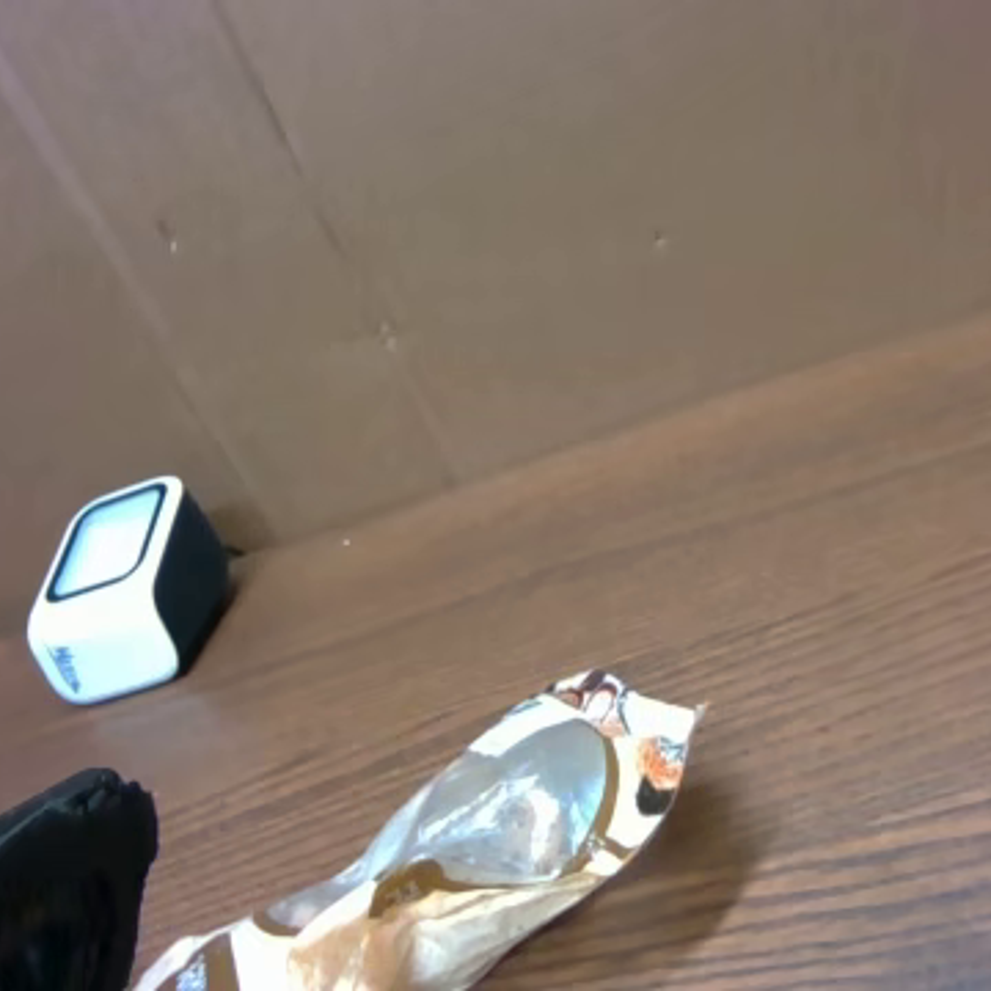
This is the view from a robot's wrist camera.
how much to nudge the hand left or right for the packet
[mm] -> Roughly 22 millimeters left for the packet.
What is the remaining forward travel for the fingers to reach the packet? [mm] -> 137 millimeters.
